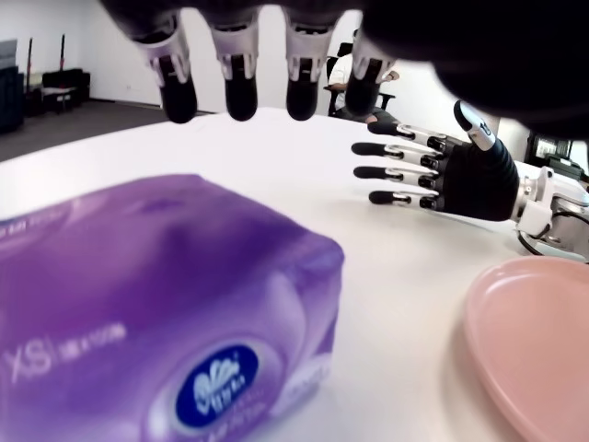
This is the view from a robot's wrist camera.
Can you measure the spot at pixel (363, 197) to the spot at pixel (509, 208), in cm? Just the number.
15.0
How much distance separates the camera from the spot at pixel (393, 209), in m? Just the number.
0.361
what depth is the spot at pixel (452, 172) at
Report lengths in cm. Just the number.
29.5
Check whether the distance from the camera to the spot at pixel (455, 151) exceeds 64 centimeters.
No.
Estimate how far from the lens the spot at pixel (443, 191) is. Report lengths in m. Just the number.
0.308
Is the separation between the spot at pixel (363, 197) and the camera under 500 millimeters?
Yes.
